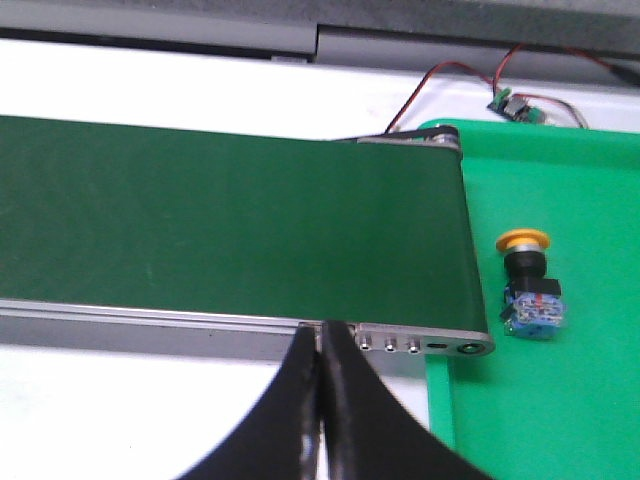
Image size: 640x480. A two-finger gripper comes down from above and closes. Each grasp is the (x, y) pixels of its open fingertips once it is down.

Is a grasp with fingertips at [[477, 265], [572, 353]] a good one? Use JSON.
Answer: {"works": false, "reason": "blocked"}

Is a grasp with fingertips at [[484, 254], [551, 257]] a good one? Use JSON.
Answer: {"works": true}

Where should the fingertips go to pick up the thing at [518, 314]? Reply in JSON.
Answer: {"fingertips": [[495, 241], [546, 348]]}

